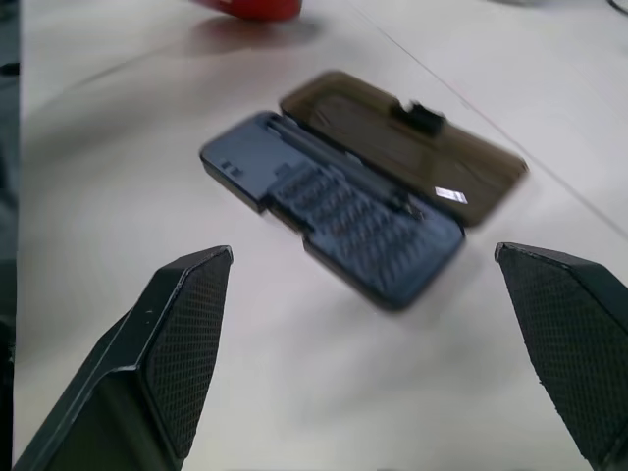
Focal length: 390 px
The point at (78,91) has a depth from the camera of 0.385 meters.
Taking depth into account, the point at (382,307) and the point at (78,91) are 0.367 meters apart.
Out of the point at (300,150) and the point at (490,234), the one further from the camera is the point at (300,150).
Of the point at (398,270) and the point at (426,181), the one in front from the camera's view is the point at (398,270).
The distance separating the point at (490,234) and the point at (398,270) is roughly 0.077 meters.
Measured from the camera, the point at (382,307) is 0.233 meters away.
The distance from the camera to the point at (343,295) is 0.239 meters.
